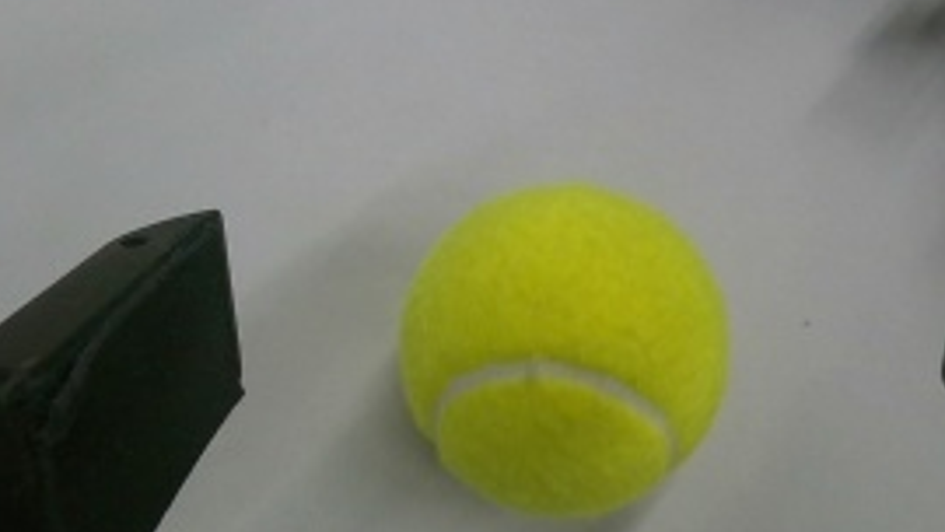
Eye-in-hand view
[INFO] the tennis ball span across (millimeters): 61
